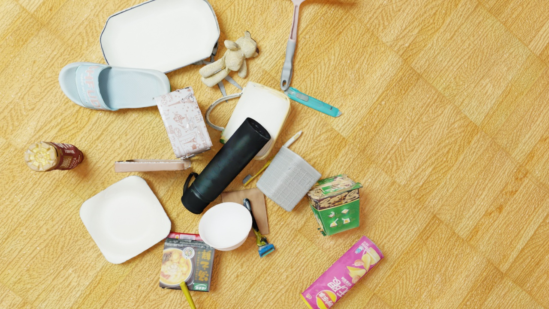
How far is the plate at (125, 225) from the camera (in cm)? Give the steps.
Opposite edges: (93, 239), (158, 200)
Physical span across the line of sight ≈ 17.3 cm
Span in pixels = √((158 - 93)² + (239 - 200)²) = 76 px
Focal length ≈ 390 px
Depth = focal length · physical span / span in pixels = 390 · 17.3 / 76 = 88.8 cm
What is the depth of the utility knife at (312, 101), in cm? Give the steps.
Opposite edges: (286, 90), (339, 115)
Physical span across the line of sight ≈ 14.3 cm
Span in pixels = √((339 - 286)² + (115 - 90)²) = 59 px
Depth = focal length · physical span / span in pixels = 390 · 14.3 / 59 = 94.5 cm
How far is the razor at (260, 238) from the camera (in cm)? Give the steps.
Opposite edges: (246, 198), (265, 255)
Physical span across the line of sight ≈ 14.1 cm
Span in pixels = √((265 - 246)² + (255 - 198)²) = 60 px
Depth = focal length · physical span / span in pixels = 390 · 14.1 / 60 = 91.7 cm
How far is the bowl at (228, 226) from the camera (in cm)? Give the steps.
Opposite edges: (198, 226), (252, 226)
Physical span across the line of sight ≈ 11.9 cm
Span in pixels = 252 - 198 = 54 px
Depth = focal length · physical span / span in pixels = 390 · 11.9 / 54 = 85.9 cm
